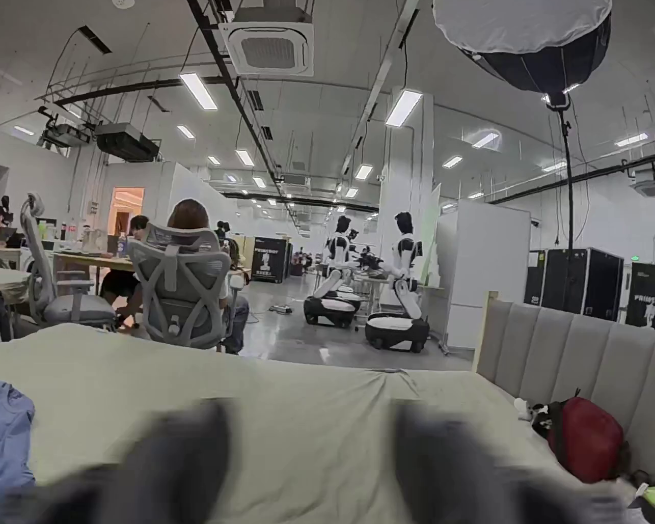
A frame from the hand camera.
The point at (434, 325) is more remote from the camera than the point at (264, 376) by 2.52 meters.
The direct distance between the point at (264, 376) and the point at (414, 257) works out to 2.46 meters.
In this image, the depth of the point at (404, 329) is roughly 2.92 meters.
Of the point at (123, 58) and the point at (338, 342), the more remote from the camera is the point at (123, 58).
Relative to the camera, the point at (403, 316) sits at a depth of 3.20 meters.
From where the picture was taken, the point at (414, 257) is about 3.06 meters away.
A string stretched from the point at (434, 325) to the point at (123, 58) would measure 7.85 meters.
